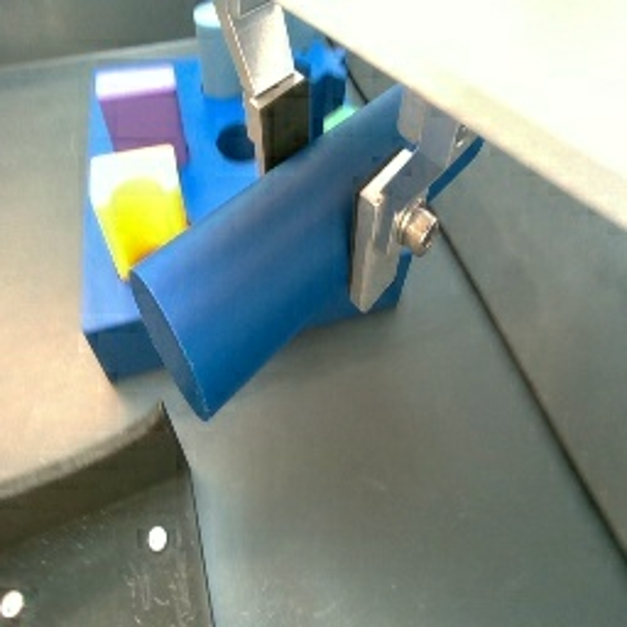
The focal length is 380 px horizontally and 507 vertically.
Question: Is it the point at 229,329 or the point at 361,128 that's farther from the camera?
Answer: the point at 361,128

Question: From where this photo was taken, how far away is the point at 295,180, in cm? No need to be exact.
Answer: 12 centimetres

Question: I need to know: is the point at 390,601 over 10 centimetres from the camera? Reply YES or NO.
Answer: YES

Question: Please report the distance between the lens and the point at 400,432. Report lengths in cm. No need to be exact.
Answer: 27 centimetres

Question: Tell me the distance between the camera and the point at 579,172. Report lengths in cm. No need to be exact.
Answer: 5 centimetres

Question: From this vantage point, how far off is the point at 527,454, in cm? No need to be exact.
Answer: 27 centimetres

